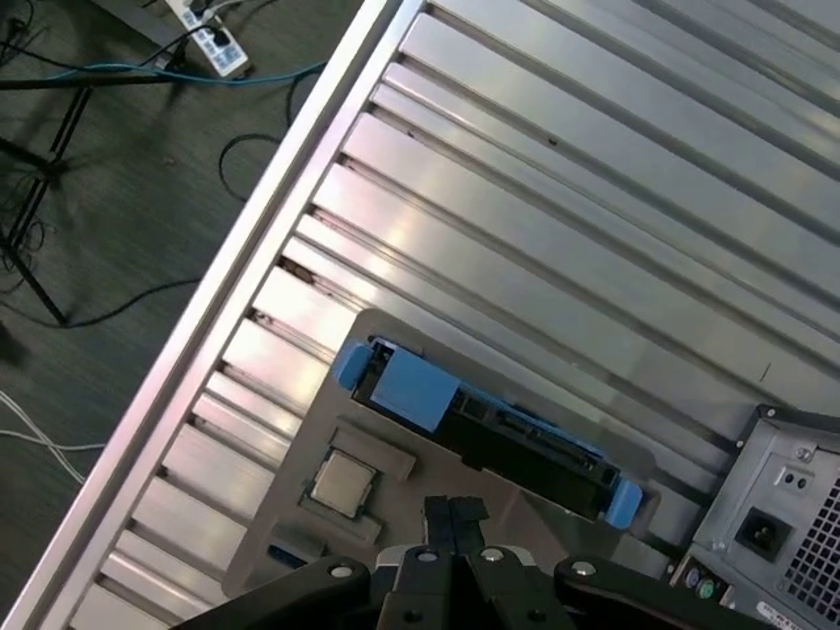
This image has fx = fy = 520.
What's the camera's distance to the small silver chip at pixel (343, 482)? About 32 cm from the camera.
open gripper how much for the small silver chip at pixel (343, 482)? I'd put it at 3 cm.
